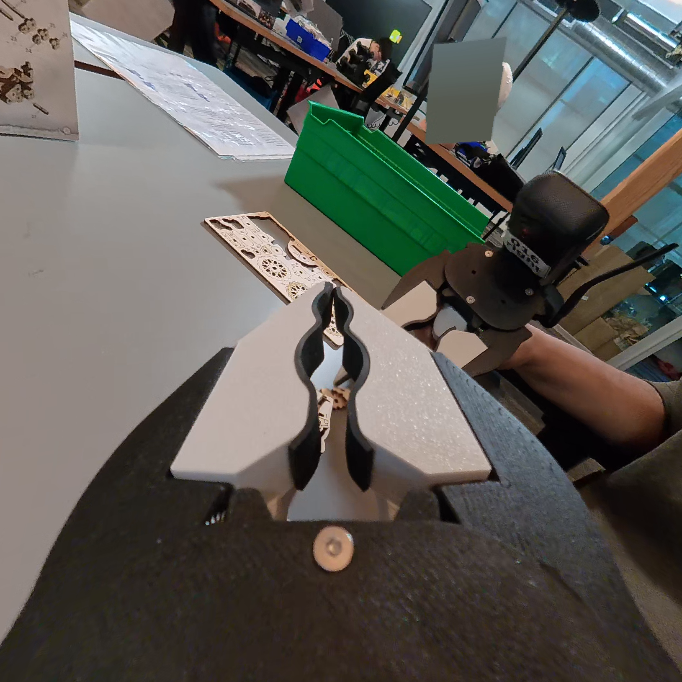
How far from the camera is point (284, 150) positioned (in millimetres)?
533

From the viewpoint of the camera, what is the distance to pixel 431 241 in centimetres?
41.4

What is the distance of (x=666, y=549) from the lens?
23.9 centimetres

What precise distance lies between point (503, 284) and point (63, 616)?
0.865 feet

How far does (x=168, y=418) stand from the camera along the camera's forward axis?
0.076 metres

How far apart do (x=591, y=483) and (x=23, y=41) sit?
1.844 feet

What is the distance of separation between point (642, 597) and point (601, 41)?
21.724 ft

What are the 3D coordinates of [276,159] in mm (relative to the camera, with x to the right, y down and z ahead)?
(-98, -277, 489)

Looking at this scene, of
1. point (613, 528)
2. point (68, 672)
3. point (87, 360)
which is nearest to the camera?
point (68, 672)

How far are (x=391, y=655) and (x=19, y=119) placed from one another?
363 mm

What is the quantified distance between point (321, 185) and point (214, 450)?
1.403 feet

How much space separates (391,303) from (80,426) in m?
0.192

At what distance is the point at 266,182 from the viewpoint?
418 millimetres

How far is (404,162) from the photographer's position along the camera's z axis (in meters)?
0.552

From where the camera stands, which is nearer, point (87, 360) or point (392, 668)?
point (392, 668)

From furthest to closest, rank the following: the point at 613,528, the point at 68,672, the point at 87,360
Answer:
the point at 613,528
the point at 87,360
the point at 68,672

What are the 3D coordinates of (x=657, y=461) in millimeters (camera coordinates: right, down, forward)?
(247, 91, 272)

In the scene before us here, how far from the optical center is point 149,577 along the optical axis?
49 mm

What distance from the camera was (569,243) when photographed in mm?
173

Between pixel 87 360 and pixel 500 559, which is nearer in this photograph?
pixel 500 559

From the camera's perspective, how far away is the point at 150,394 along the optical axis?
0.175 metres

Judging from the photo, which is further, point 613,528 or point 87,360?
point 613,528

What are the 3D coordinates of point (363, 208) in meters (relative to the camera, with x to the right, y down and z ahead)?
(0.029, -0.174, 0.426)
